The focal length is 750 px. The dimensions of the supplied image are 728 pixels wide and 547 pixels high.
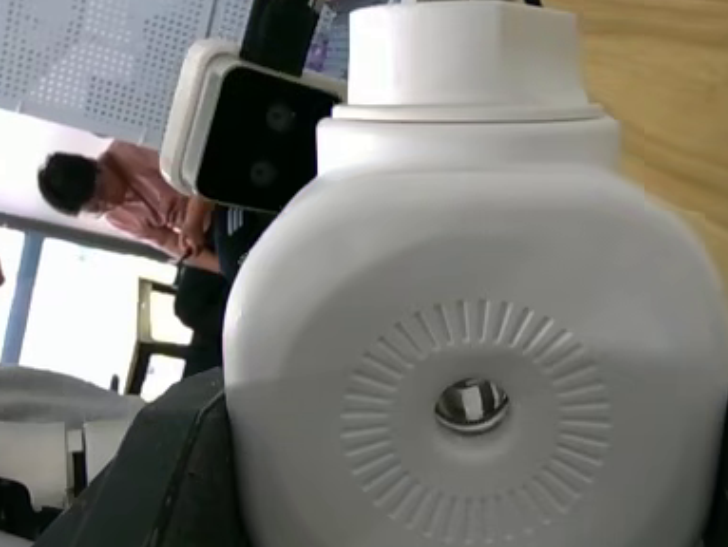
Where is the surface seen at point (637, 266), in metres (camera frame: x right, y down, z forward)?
(0.028, -0.001, 0.076)

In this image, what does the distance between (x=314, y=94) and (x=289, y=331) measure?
0.153 meters

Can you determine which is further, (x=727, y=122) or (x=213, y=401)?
(x=727, y=122)

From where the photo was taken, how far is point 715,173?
41.4 cm

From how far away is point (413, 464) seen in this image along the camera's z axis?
8.3 cm

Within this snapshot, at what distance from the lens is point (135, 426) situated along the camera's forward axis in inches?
3.08

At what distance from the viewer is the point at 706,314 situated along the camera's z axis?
0.253ft

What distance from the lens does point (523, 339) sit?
3.07 inches

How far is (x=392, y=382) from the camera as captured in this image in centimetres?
8.0

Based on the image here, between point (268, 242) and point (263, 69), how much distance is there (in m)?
0.145

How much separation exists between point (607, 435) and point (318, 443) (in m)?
0.032

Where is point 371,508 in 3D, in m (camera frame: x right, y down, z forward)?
(0.001, 0.027, 0.084)

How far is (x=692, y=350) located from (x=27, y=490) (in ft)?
1.156

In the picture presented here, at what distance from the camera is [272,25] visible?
0.216 metres

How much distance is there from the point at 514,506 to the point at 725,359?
0.029 meters

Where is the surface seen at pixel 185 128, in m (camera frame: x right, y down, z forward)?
(-0.050, -0.040, 0.210)

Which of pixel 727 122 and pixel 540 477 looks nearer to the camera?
pixel 540 477

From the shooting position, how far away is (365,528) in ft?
0.278

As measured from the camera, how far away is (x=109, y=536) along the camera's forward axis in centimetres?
6.3

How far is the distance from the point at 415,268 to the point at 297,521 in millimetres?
33
